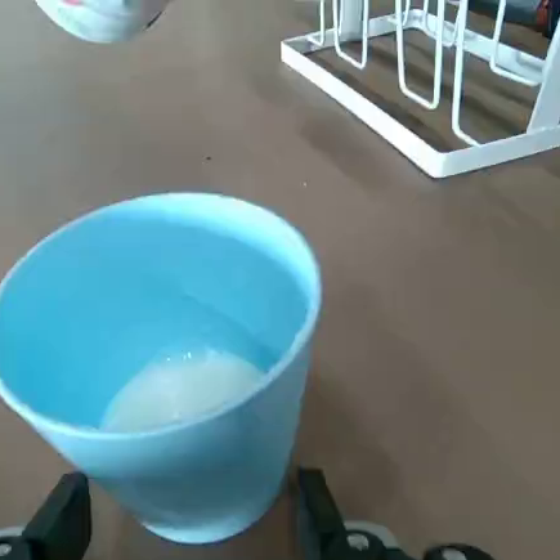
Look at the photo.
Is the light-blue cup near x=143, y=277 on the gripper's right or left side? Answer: left
